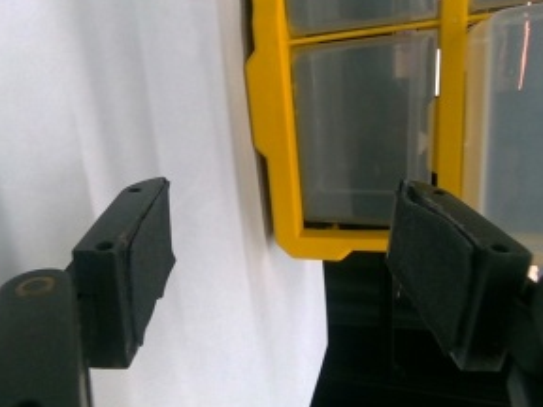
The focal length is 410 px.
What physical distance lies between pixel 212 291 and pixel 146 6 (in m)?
0.133

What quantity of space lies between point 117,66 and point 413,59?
15.4 cm

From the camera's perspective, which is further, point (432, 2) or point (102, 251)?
point (432, 2)

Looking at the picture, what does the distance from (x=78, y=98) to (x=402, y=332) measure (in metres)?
1.253

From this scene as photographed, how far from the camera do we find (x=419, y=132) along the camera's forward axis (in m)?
0.226

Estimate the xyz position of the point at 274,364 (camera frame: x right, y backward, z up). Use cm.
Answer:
(0.2, -30.3, -11.9)

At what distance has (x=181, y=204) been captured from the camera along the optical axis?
17.8cm

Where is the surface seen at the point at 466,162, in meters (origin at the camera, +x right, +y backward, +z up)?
(0.106, -0.228, 0.022)

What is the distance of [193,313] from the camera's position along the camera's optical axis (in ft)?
0.623

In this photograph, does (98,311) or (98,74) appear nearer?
(98,311)

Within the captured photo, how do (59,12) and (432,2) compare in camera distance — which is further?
(432,2)

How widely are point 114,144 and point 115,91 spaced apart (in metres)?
0.018

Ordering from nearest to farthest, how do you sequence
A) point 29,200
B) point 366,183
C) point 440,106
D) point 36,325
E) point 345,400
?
point 36,325
point 29,200
point 440,106
point 366,183
point 345,400

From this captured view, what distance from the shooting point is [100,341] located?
2.86 inches

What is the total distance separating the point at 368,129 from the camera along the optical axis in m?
0.244

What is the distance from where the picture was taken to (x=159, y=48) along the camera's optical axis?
161 mm

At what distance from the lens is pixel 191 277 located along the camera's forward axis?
188 mm

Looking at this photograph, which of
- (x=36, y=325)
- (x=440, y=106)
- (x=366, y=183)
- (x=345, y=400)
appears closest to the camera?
(x=36, y=325)

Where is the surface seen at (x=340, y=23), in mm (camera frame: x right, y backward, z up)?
(38, -230, 101)

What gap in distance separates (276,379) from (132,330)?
25.7cm

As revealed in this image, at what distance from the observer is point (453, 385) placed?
1.155 metres

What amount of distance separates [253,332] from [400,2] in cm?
20.8

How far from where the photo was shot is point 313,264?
1.394 feet
